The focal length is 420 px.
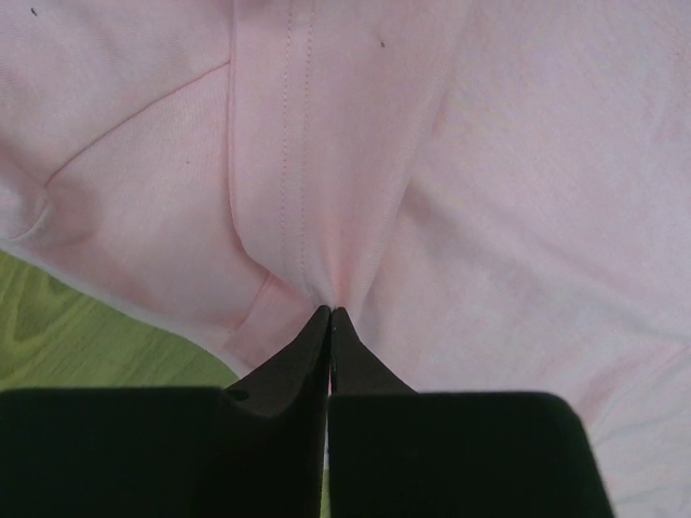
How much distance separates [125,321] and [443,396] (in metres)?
0.173

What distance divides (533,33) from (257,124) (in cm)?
10.8

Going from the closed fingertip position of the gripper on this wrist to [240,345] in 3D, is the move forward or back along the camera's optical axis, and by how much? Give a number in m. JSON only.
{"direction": "forward", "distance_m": 0.024}

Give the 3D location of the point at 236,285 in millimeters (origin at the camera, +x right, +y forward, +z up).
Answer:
(-44, 166, -8)

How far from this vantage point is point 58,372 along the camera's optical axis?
0.178 meters

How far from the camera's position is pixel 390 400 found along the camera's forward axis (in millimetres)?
34

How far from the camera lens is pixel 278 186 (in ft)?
0.498

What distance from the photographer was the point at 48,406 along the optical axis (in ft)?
0.109

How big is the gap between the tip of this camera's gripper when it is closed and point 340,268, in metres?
0.018

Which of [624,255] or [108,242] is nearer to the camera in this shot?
[108,242]

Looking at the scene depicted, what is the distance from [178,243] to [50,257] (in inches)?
1.52

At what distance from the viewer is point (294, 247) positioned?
0.516 feet

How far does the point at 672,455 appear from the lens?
22.6 centimetres

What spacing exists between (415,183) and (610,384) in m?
0.146

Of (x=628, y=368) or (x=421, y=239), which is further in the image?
(x=628, y=368)

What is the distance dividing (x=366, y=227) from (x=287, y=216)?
0.097ft

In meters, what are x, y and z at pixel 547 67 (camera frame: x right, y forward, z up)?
(0.076, 0.160, 0.076)

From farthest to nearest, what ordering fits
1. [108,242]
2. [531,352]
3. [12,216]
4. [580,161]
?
[531,352] > [580,161] > [108,242] > [12,216]

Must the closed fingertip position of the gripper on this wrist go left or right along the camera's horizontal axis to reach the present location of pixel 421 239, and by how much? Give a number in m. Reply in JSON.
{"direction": "right", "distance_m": 0.036}

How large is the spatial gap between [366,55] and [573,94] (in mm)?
84

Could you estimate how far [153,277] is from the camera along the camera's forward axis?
15.1cm

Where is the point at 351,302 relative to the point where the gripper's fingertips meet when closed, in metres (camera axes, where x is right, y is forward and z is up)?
(0.007, 0.013, 0.002)

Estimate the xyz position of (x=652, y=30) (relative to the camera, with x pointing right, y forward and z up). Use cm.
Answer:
(11.6, 15.9, 8.9)

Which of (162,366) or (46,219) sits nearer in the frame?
(46,219)

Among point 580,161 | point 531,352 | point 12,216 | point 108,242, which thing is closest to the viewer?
point 12,216

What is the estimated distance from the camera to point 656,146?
174mm

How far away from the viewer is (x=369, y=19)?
14.2 cm
